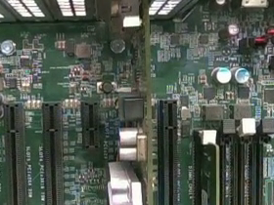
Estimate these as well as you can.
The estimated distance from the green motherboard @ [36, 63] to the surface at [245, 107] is 4.5 inches.
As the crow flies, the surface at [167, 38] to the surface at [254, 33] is 1.9 inches.
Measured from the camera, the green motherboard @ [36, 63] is 8.0 inches away.
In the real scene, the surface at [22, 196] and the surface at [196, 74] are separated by 4.6 inches, point to point.
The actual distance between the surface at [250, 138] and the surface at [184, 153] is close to 1.4 inches.
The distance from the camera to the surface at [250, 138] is 8.1 inches.
